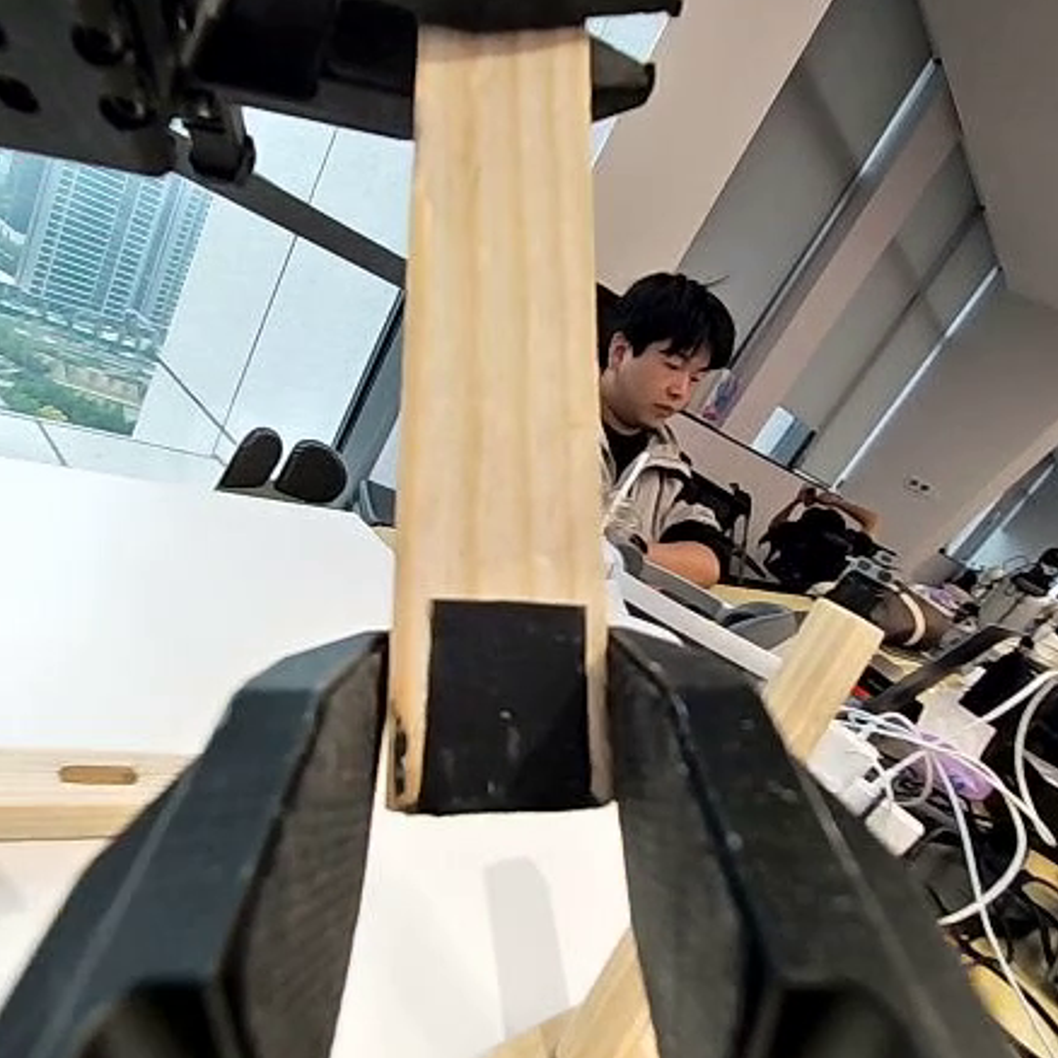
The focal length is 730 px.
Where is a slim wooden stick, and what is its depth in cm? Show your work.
Pixel: (501, 402)
Edge pixels: (401, 419), (596, 416)
Span in pixels = sqrt((596 - 401)^2 + (419 - 416)^2) = 195 px
Real span: about 2.9 cm
Depth = focal length * real span / span in pixels = 730 * 2.9 / 195 = 10.9 cm
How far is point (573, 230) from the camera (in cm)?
11.6
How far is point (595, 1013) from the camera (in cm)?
28.7
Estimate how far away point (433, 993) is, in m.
0.324
